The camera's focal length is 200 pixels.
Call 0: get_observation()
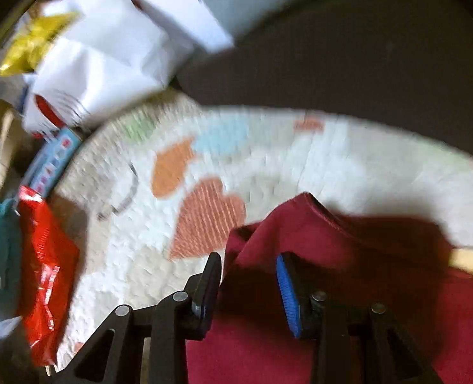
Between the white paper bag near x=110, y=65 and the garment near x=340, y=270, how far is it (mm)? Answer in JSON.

{"result_mm": 473}

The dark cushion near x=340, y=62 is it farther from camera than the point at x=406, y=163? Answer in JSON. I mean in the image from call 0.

{"result": true}

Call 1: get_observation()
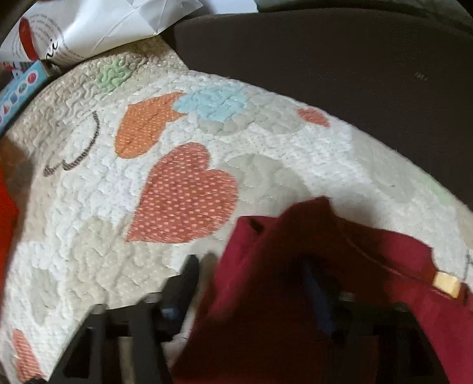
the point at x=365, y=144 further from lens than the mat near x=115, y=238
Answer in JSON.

{"result": true}

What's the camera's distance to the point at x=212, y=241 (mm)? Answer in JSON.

{"result_mm": 130}

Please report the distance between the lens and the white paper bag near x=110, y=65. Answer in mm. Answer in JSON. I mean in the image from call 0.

{"result_mm": 270}

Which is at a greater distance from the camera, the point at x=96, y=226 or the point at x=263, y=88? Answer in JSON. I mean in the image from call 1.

{"result": "point at x=263, y=88"}

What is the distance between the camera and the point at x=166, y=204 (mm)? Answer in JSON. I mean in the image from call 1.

{"result_mm": 145}

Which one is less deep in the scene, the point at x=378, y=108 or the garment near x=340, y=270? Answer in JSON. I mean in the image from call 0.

{"result": "garment near x=340, y=270"}

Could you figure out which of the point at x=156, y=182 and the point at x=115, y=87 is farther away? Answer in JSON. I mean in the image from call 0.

{"result": "point at x=115, y=87"}

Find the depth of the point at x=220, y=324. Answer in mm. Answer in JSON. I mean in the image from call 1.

{"result_mm": 87}

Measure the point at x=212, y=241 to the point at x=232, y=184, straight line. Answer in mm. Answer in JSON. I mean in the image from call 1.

{"result_mm": 46}

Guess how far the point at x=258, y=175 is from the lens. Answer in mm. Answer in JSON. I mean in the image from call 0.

{"result_mm": 195}

